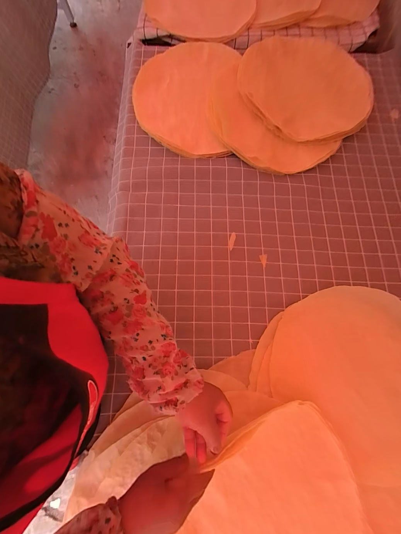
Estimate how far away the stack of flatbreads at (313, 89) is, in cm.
63.4
